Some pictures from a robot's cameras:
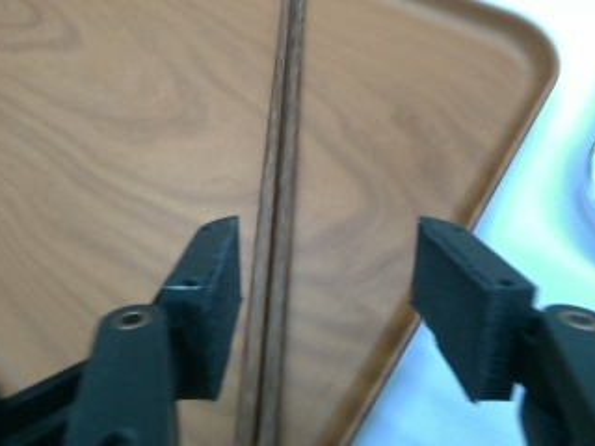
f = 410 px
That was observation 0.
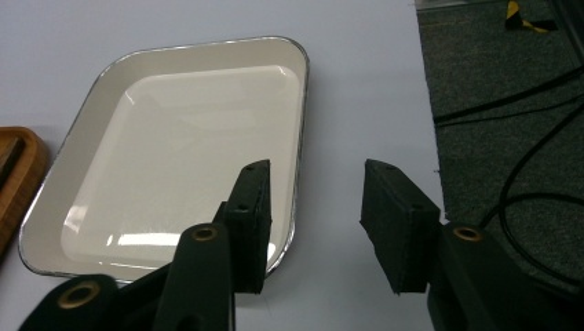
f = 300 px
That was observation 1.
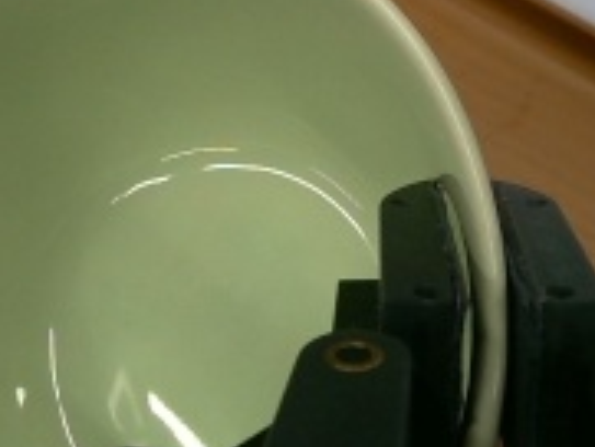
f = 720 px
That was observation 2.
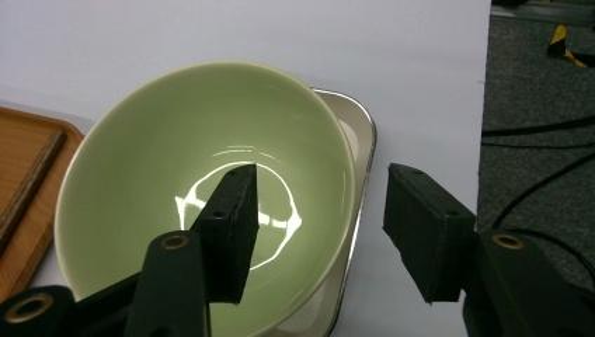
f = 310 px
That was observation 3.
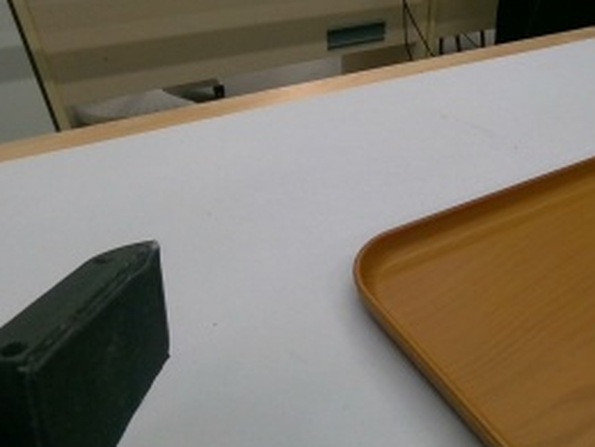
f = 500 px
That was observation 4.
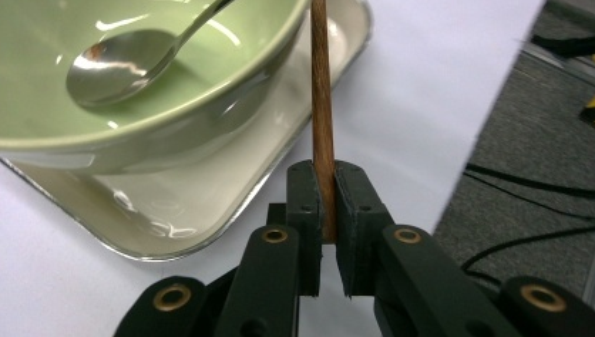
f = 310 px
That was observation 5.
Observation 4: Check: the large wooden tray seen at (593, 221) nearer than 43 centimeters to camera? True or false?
True.
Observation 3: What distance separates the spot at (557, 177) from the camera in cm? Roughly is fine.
Approx. 78 centimeters.
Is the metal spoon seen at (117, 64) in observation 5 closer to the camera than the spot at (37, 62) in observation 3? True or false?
True.
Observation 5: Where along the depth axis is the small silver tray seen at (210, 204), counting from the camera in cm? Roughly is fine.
Approx. 12 centimeters.
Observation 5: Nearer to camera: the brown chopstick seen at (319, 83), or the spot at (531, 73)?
The brown chopstick seen at (319, 83).
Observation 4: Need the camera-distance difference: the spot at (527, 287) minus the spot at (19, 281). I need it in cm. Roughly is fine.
Approx. -4 centimeters.
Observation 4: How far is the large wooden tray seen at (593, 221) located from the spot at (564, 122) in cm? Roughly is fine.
Approx. 14 centimeters.
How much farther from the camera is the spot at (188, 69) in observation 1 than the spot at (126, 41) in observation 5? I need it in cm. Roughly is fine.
8 centimeters.
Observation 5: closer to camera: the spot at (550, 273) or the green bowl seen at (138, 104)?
The green bowl seen at (138, 104).
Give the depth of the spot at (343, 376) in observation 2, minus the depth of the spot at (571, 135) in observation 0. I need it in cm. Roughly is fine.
-11 centimeters.
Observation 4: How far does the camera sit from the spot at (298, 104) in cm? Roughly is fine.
Approx. 42 centimeters.
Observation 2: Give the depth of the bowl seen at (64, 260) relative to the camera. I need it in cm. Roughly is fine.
Approx. 18 centimeters.
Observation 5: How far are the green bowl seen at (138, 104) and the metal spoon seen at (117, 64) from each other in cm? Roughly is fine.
Approx. 2 centimeters.
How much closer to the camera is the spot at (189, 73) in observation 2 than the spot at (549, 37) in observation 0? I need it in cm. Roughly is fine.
3 centimeters.
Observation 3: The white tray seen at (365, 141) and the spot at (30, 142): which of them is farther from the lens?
The spot at (30, 142).
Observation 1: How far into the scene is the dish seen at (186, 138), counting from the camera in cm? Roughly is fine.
Approx. 19 centimeters.
